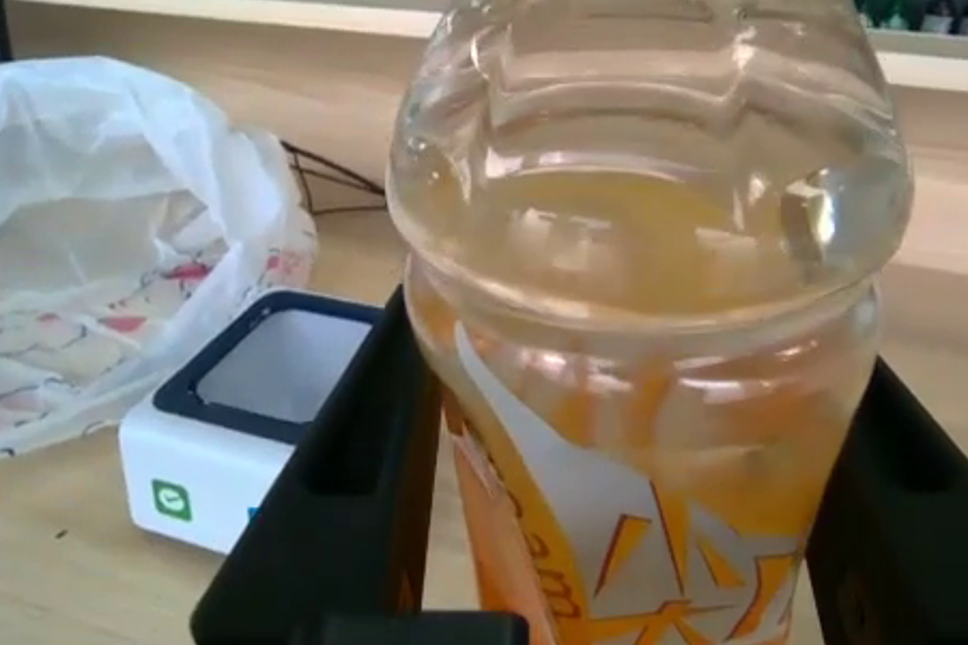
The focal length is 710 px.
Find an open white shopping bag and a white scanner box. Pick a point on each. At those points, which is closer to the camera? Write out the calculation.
Open white shopping bag: pixel (63, 246), depth ~ 53.8 cm
White scanner box: pixel (257, 428), depth ~ 28.4 cm
Compare the depths: 28.4 < 53.8
Answer: white scanner box
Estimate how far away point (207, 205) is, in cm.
52.7
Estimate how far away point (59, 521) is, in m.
0.308
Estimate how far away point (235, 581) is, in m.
0.069
